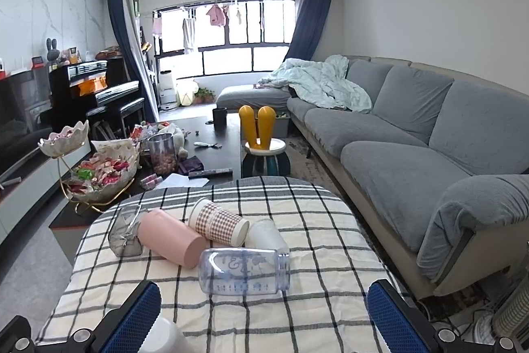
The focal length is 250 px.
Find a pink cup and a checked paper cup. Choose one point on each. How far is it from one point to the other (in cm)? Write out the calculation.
Pink cup: pixel (170, 235), depth ≈ 38.3 cm
Checked paper cup: pixel (220, 222), depth ≈ 41.9 cm
Difference in the image plane ≈ 7.9 cm
Depth difference = 41.9 − 38.3 = 3.6 cm
Total distance = √(difference in the image plane² + depth difference²) = √(7.9² + 3.6²) = 8.7 cm
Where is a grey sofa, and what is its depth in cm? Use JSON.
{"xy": [442, 159], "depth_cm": 102.1}
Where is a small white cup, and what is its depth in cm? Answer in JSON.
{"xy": [266, 235], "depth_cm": 40.2}
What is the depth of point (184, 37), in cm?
343.9
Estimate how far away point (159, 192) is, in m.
0.604
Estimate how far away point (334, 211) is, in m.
0.523
